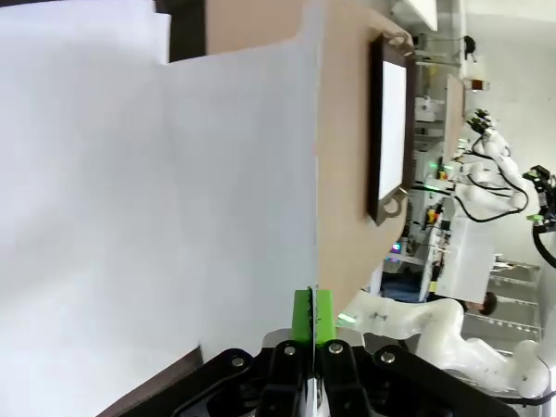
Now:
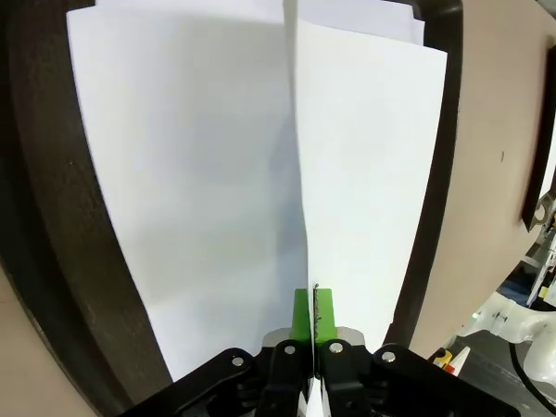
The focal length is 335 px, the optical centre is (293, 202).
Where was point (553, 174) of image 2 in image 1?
[402, 168]
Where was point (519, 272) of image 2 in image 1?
[405, 273]
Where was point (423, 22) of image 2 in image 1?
[167, 15]
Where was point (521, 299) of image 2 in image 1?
[411, 298]
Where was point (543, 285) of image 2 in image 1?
[432, 280]
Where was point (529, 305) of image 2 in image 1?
[422, 302]
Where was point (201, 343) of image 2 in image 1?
out of view
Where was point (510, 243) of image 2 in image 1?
[360, 240]
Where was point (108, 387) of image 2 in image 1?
out of view
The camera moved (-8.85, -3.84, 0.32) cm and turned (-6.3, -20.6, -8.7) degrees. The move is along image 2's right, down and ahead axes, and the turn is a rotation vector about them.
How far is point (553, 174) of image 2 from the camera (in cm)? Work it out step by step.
Match in image 1: (402, 168)
Lens distortion: too large to triangulate
Depth ≈ 67.2 cm
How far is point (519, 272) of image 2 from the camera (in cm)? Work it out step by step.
Match in image 1: (405, 273)
Lens distortion: too large to triangulate
Depth ≈ 236.1 cm
